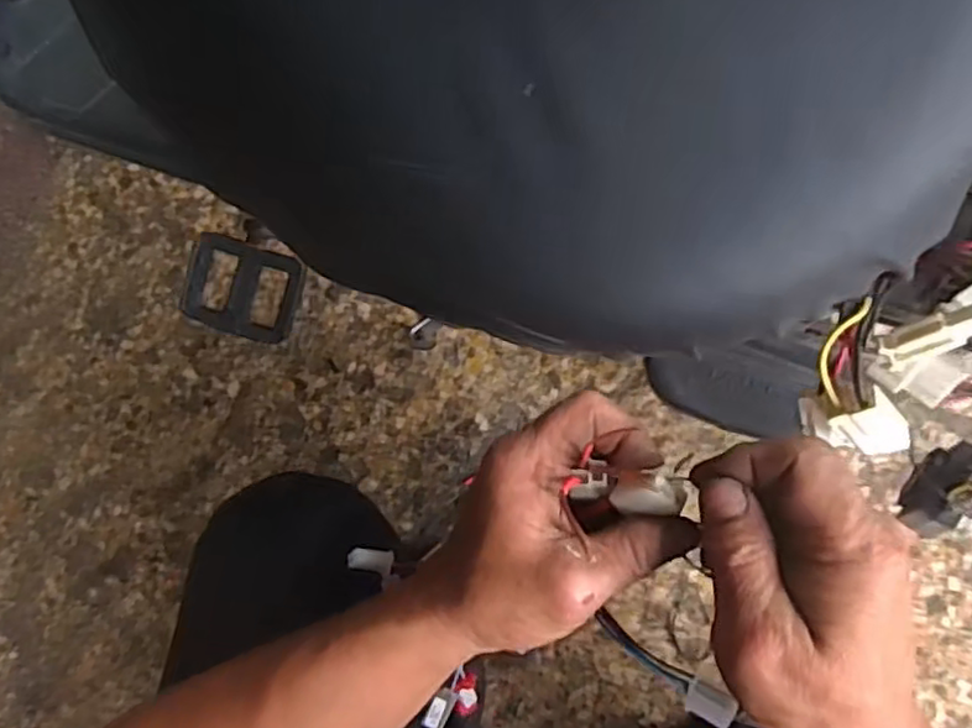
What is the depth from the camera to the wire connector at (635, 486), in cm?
31.4
